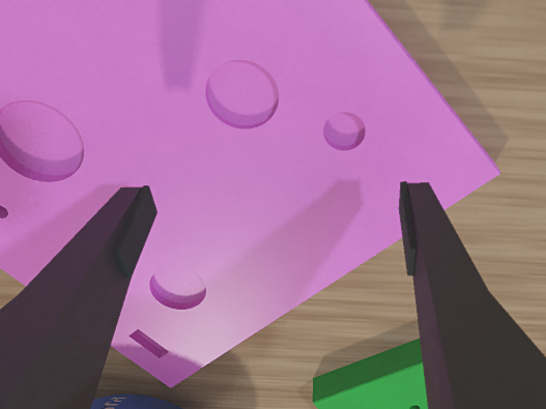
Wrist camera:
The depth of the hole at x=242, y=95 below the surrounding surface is 0.3 cm.
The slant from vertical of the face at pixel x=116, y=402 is 32 degrees.
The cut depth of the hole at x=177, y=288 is 0.4 cm.
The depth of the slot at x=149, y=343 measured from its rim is 0.4 cm.
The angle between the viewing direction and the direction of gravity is 33 degrees.
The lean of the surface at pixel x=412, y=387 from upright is 90 degrees.
